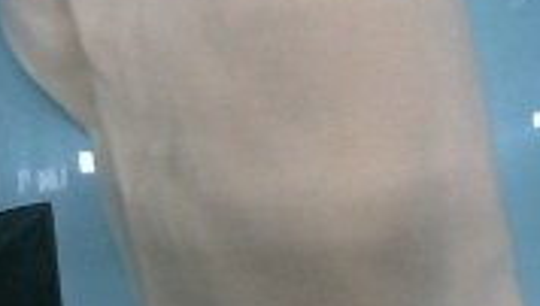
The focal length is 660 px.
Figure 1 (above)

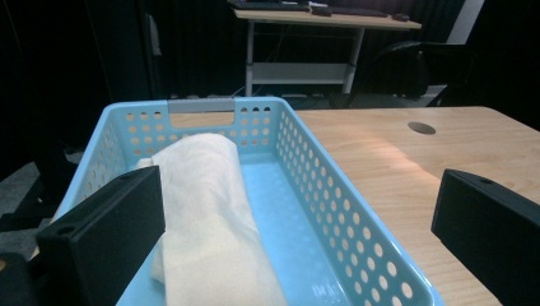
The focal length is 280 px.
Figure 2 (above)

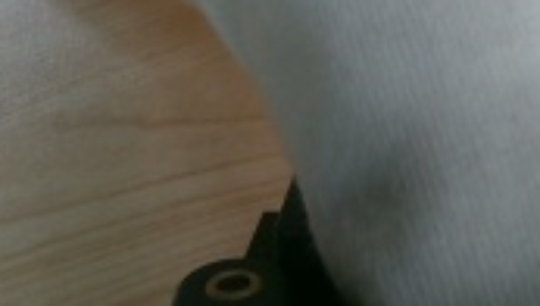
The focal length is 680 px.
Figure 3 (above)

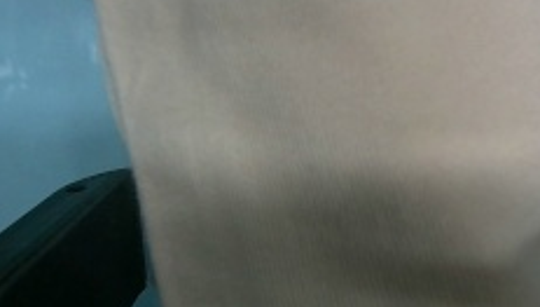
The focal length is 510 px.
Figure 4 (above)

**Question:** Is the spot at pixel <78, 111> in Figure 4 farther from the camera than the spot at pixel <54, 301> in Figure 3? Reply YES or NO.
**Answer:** NO

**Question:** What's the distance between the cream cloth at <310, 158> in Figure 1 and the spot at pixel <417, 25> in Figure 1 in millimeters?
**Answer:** 42

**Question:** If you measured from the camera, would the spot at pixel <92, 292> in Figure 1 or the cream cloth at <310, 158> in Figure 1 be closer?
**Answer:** cream cloth at <310, 158> in Figure 1

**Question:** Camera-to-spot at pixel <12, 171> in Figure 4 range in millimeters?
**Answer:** 109

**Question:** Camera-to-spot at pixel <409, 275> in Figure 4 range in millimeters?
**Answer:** 69

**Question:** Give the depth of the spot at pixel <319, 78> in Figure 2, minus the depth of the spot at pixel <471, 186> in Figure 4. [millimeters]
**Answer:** 1986

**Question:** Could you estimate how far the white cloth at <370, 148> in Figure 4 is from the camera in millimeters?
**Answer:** 69

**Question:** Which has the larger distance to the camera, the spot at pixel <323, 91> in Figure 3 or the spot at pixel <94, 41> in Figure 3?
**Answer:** spot at pixel <94, 41> in Figure 3

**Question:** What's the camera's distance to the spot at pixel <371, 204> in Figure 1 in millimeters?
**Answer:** 131

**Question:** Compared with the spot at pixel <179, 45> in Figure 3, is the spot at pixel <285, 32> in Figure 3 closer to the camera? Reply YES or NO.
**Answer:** YES

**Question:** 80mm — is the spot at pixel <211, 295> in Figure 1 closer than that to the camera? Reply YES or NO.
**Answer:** NO

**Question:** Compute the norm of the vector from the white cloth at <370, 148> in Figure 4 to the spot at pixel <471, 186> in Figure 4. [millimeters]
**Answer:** 14

